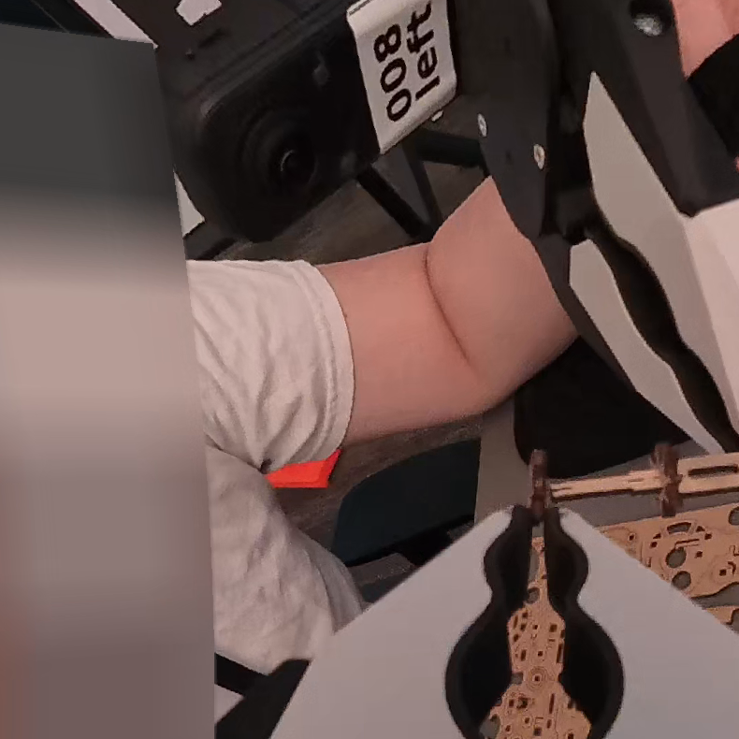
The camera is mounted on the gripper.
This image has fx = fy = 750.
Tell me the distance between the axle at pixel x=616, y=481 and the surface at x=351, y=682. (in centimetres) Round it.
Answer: 11 centimetres
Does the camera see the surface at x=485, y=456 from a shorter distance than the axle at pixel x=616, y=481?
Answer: No
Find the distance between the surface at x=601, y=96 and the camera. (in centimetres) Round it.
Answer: 17 centimetres
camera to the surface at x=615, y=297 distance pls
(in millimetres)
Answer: 191 millimetres
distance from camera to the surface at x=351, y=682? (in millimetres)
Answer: 88 millimetres
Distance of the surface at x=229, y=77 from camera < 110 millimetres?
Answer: No
